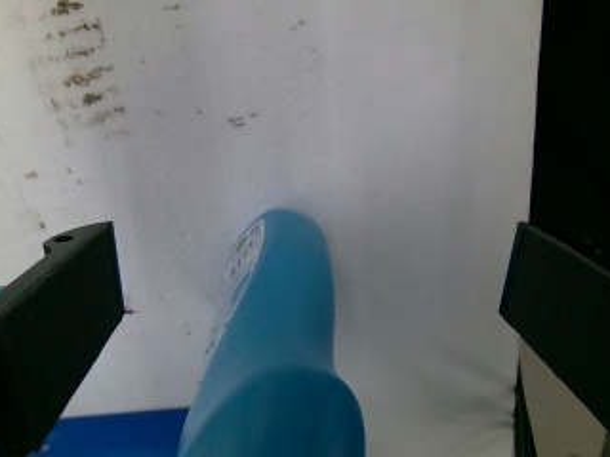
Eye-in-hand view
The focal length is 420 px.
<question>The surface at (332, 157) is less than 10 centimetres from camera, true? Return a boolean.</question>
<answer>false</answer>
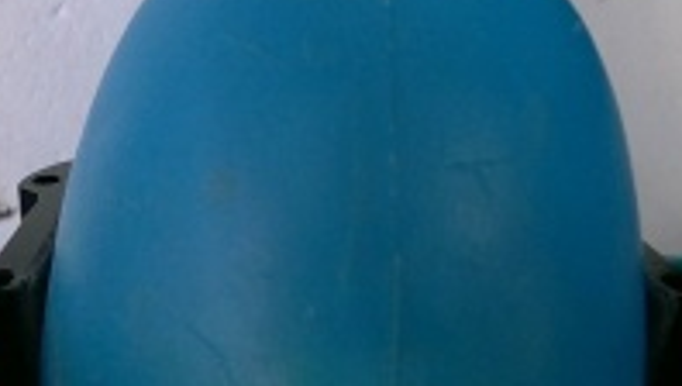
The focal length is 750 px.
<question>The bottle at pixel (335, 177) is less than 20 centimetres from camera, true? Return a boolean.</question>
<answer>true</answer>
